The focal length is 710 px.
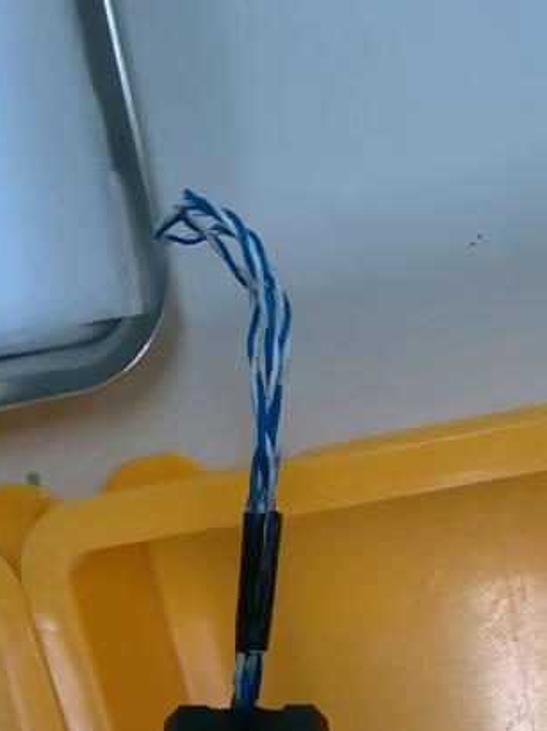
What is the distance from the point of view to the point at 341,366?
10.38 inches

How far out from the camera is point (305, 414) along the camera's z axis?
10.52 inches

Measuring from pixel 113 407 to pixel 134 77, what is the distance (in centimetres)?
12.1

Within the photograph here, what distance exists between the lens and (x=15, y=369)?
25.6 centimetres

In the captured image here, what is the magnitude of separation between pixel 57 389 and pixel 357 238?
0.118 m

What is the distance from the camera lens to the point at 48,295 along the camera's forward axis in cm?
26.0

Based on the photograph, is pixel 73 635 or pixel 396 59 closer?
pixel 73 635

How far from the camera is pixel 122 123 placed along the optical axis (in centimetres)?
22.6

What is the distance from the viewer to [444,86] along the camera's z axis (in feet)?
0.806

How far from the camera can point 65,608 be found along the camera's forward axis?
0.212 metres

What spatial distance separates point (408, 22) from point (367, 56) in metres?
0.017

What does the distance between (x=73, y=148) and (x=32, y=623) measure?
16.2 cm

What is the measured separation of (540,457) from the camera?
20.0cm

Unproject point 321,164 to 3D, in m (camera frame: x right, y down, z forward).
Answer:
(0.017, -0.071, 0.252)

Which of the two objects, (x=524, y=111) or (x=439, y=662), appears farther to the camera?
(x=439, y=662)

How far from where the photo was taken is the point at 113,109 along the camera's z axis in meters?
0.227

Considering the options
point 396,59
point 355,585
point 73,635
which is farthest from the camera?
point 355,585

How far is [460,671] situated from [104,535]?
0.523ft

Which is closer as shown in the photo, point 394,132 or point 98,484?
point 394,132

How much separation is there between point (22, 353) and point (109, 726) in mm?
135

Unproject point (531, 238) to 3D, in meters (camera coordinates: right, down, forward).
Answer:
(0.091, -0.045, 0.252)

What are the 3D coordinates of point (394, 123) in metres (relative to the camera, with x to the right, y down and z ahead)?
(0.042, -0.084, 0.249)

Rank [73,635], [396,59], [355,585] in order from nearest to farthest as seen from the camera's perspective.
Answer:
[73,635], [396,59], [355,585]
